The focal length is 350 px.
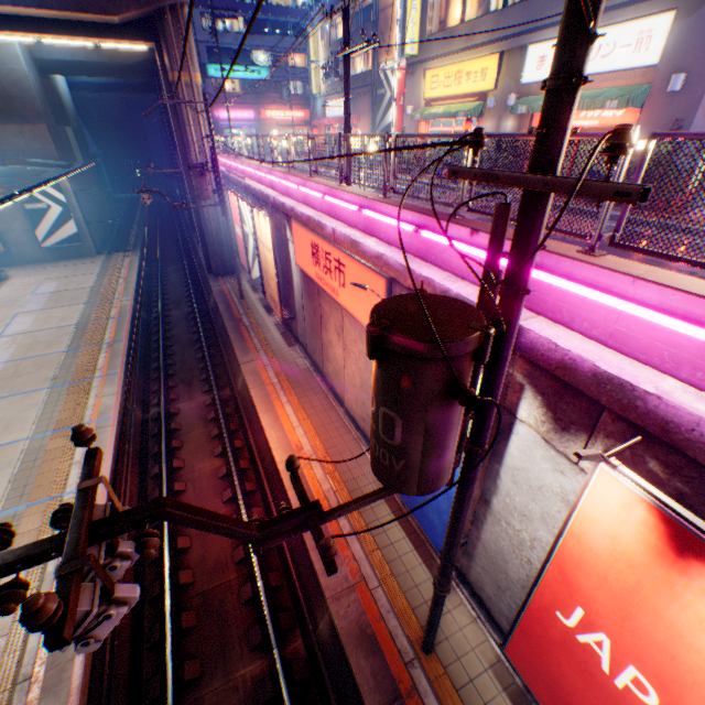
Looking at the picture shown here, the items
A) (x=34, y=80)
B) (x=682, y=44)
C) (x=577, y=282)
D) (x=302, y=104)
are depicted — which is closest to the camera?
(x=577, y=282)

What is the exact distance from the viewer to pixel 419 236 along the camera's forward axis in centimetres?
673

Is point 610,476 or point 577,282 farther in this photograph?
point 577,282

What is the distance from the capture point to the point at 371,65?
28359mm

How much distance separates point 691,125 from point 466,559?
554 inches

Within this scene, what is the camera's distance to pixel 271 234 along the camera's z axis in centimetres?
1359

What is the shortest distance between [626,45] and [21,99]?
33532 millimetres

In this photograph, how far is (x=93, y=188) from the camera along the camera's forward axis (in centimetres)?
3338

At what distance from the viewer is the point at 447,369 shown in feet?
8.04

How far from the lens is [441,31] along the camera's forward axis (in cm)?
1914

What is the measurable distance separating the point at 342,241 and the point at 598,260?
19.3 ft

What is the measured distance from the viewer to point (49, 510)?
9.25 meters

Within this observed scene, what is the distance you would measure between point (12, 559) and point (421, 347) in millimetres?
2827

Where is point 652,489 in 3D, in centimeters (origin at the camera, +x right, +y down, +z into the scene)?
(259, 118, 304)

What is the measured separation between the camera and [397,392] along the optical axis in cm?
263

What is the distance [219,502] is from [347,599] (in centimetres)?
525

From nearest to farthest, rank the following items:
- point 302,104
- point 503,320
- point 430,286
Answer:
point 503,320
point 430,286
point 302,104

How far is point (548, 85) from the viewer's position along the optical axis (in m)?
2.21

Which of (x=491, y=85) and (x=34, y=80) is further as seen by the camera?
(x=34, y=80)

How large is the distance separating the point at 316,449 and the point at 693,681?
888 centimetres

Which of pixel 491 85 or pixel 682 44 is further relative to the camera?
pixel 491 85

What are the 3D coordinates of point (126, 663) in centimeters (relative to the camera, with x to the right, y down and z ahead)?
(-479, 658, 746)

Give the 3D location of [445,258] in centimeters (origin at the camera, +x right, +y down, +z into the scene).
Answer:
(163, -165, 619)
